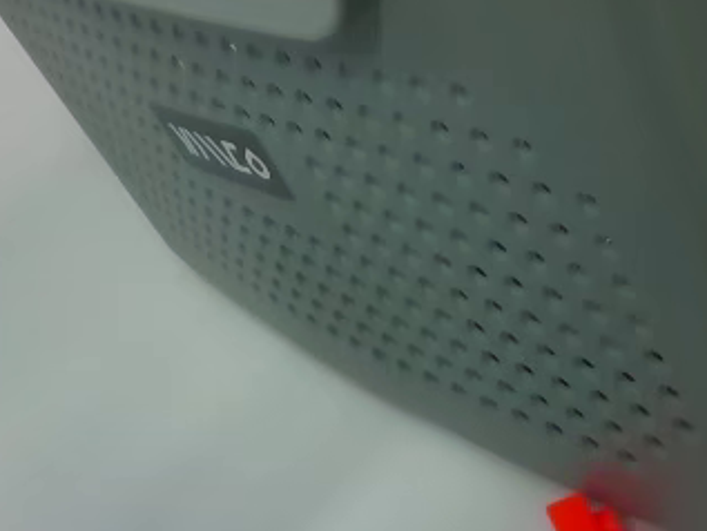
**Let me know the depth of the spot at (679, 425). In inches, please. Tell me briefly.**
The range from the camera to the spot at (679, 425) is 10.7 inches.

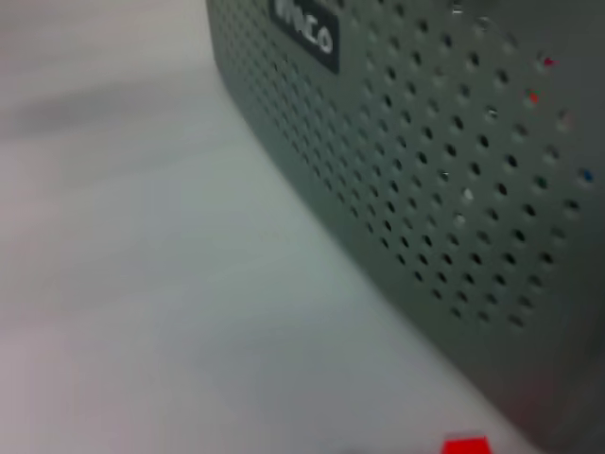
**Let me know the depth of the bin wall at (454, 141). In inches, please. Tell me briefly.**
The range from the camera to the bin wall at (454, 141) is 6.5 inches.

